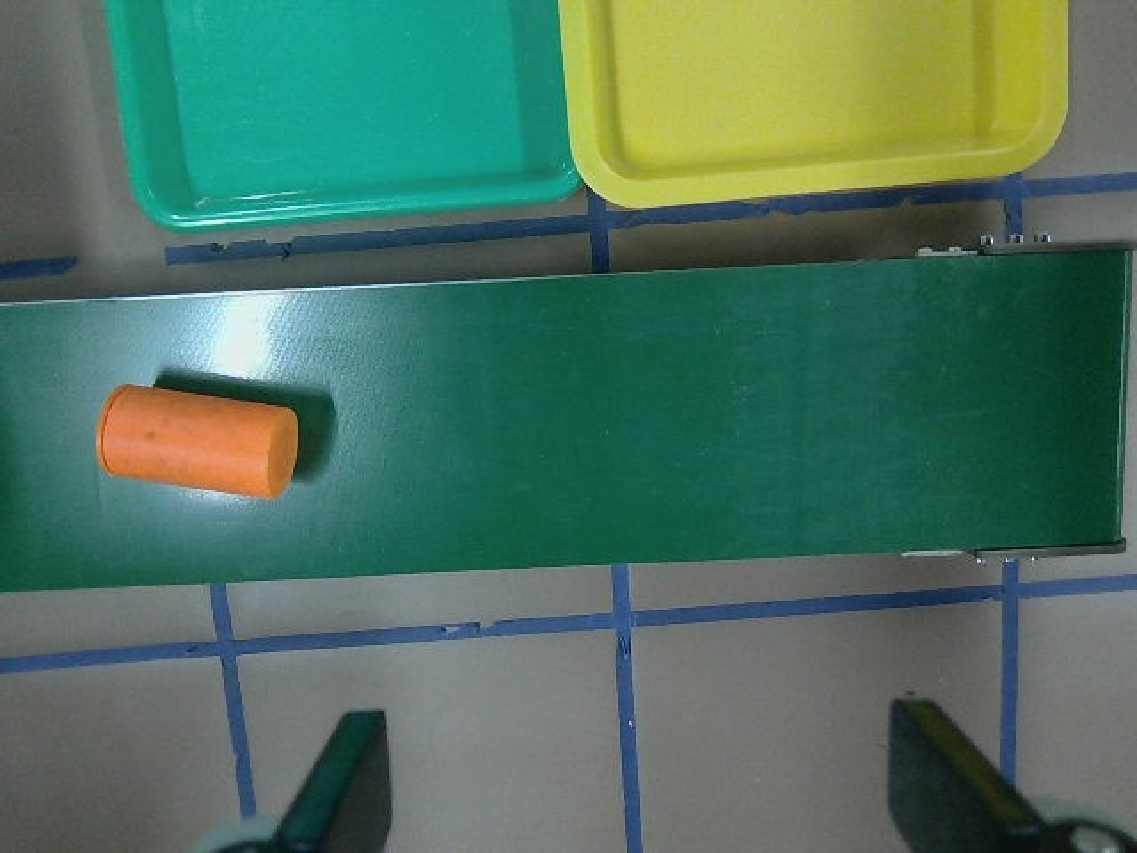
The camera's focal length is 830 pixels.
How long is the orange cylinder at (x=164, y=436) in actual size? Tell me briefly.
9.4 cm.
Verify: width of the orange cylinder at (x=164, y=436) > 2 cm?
yes
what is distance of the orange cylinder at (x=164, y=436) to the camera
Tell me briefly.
Estimated at 39.8 cm.
